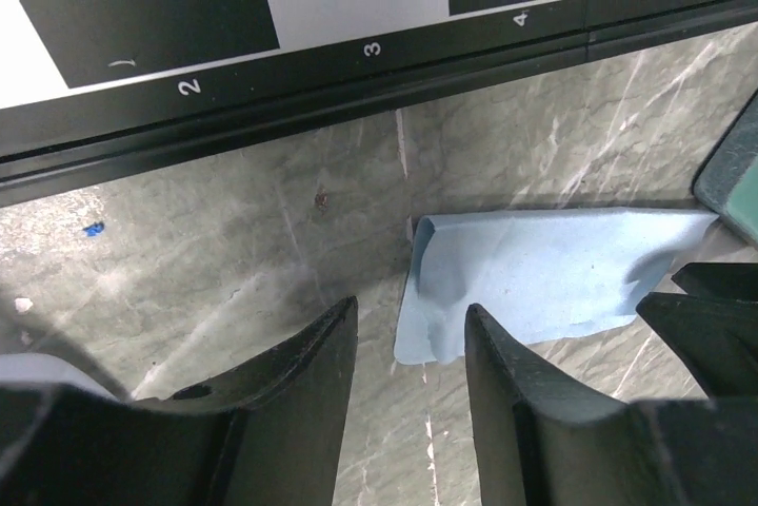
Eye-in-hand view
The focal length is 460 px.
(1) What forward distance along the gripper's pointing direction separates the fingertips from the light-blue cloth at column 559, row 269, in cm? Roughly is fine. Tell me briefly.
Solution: That'd be 3 cm.
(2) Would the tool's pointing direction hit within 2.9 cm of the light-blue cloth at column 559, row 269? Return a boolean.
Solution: False
